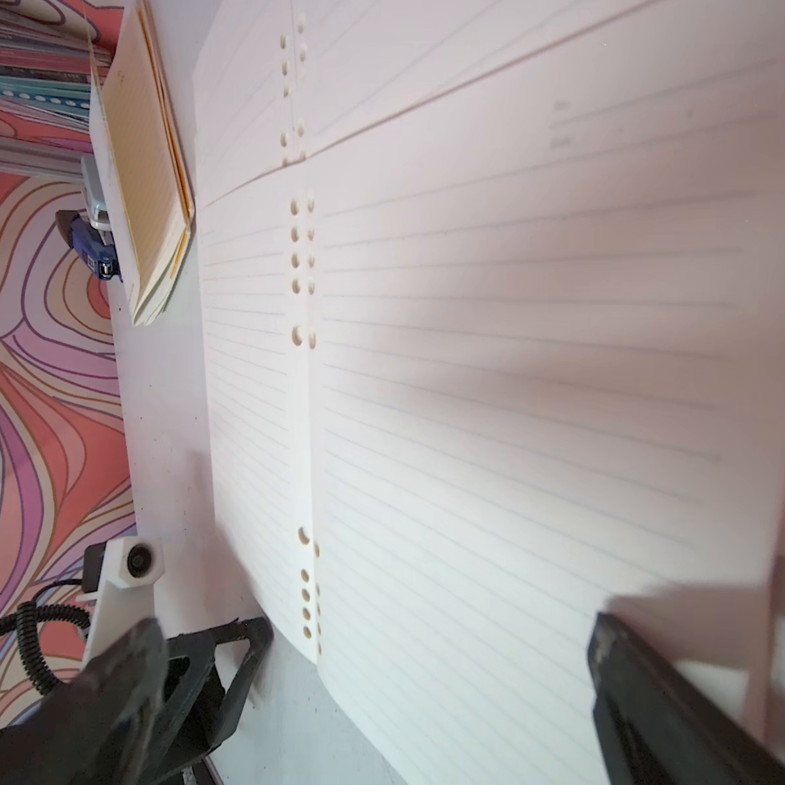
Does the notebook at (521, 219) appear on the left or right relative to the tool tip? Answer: right
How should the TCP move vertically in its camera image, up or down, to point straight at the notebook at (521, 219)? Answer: up
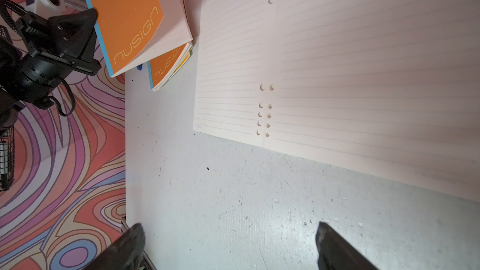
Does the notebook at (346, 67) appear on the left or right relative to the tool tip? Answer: right
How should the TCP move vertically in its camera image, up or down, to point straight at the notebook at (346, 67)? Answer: up
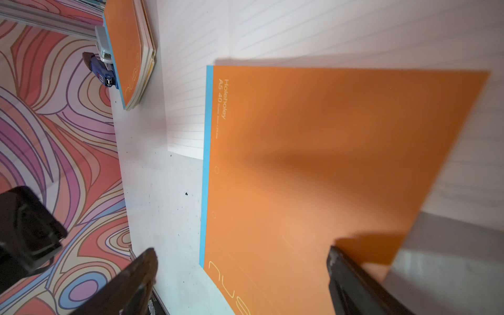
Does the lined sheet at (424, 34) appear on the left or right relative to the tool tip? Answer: right
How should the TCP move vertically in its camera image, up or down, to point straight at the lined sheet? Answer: up
